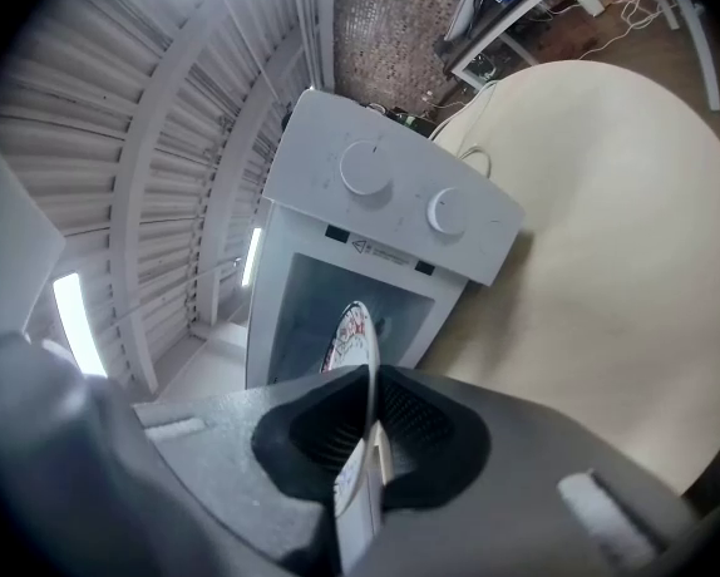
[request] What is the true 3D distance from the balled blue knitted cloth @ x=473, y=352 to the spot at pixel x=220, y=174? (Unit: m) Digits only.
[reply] Balled blue knitted cloth not found.
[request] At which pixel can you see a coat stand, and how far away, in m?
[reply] Not in this picture.
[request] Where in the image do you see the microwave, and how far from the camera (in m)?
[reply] x=389, y=216, 0.14 meters
